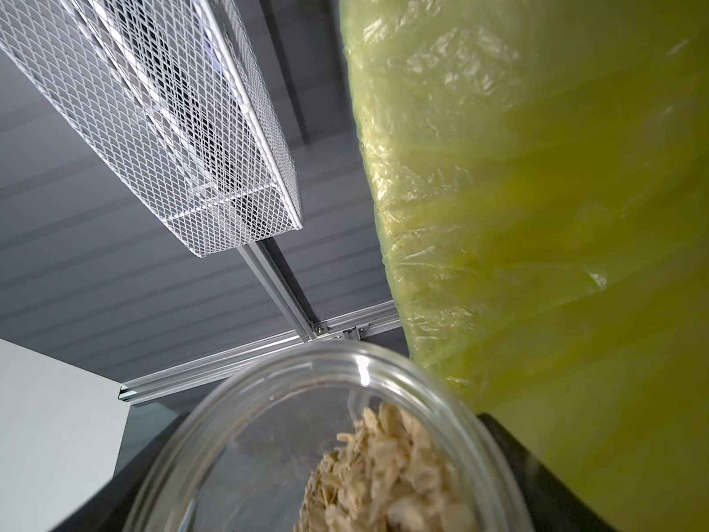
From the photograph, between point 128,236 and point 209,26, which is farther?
point 128,236

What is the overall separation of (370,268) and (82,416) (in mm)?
647

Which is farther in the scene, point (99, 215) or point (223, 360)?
point (223, 360)

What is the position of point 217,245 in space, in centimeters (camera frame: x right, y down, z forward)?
(-12.9, -1.8, 27.3)

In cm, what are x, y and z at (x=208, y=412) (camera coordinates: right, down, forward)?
(-4.3, 4.0, 8.5)

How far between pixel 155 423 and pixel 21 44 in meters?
0.728

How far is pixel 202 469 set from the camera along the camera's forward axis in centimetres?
8.3

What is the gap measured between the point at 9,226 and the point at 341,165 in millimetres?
412

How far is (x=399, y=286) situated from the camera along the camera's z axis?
0.180 meters

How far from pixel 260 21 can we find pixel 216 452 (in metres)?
0.308

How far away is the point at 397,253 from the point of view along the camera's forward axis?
0.174 metres

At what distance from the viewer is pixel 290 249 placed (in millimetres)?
479

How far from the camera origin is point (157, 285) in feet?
1.550

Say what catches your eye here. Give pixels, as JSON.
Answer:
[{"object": "emptier jar", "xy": [277, 438]}]

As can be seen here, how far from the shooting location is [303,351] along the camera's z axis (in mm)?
89

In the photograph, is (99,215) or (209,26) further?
(99,215)

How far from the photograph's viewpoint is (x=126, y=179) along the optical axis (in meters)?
0.200

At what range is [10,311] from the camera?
44.1 cm
